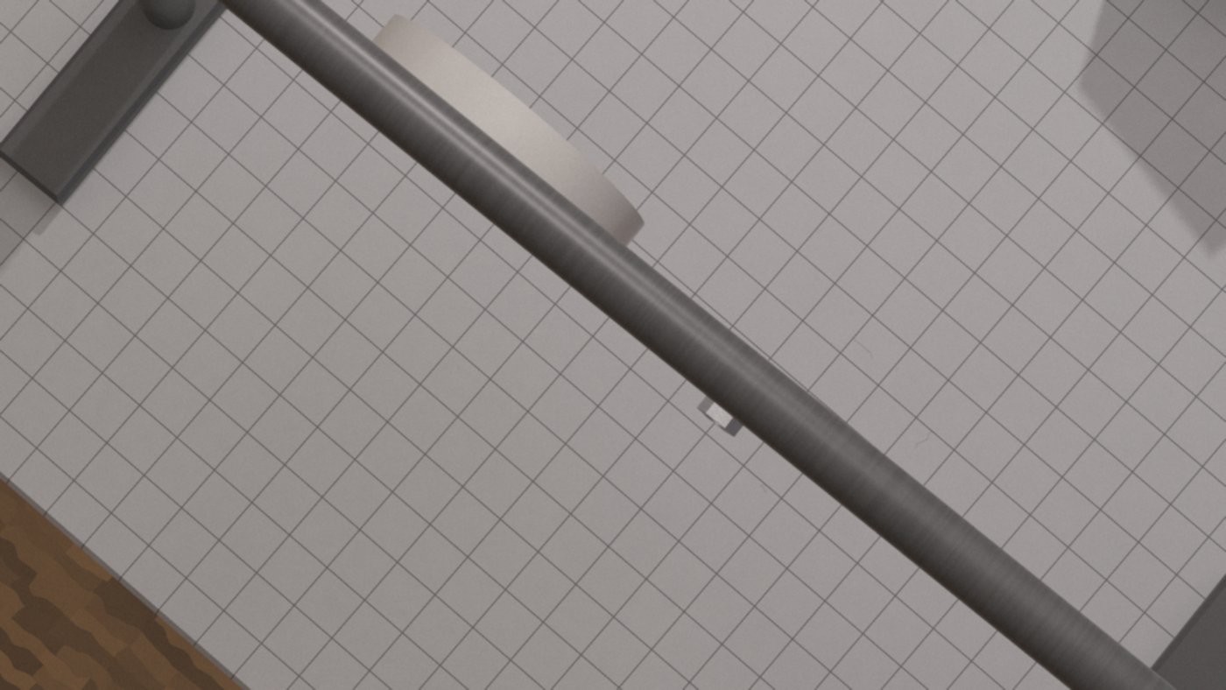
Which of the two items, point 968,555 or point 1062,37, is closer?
point 968,555

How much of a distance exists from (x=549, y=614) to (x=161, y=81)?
0.767 ft

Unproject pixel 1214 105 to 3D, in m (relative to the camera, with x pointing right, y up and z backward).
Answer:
(0.215, 0.086, -1.502)

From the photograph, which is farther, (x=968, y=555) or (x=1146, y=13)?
(x=1146, y=13)

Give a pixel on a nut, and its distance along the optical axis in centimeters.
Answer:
(719, 417), 129.7 centimeters

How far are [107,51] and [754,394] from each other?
38.9 centimetres

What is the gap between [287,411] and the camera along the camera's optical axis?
1492 millimetres

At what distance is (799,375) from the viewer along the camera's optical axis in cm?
149.4

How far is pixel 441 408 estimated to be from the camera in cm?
149.3

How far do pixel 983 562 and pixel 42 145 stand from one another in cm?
44.9

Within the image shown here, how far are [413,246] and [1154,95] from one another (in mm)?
270

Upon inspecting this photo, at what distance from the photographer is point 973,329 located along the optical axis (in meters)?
1.50

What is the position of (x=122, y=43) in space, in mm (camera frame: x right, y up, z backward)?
(-174, 107, -1492)

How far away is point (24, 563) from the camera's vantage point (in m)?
2.16

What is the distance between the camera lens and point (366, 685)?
1.48 meters

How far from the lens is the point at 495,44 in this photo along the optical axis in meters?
1.50

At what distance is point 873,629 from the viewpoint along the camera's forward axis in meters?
1.49
